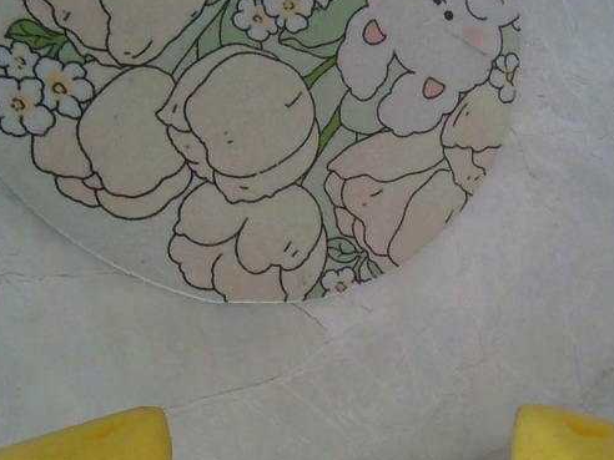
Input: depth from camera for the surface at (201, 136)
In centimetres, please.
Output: Relative to the camera, the surface at (201, 136) sits at a depth of 15.1 centimetres.
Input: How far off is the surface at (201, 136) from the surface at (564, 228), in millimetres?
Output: Straight-line distance, the surface at (564, 228) to the surface at (201, 136): 140 millimetres.
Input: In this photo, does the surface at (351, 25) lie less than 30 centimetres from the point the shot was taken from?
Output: Yes
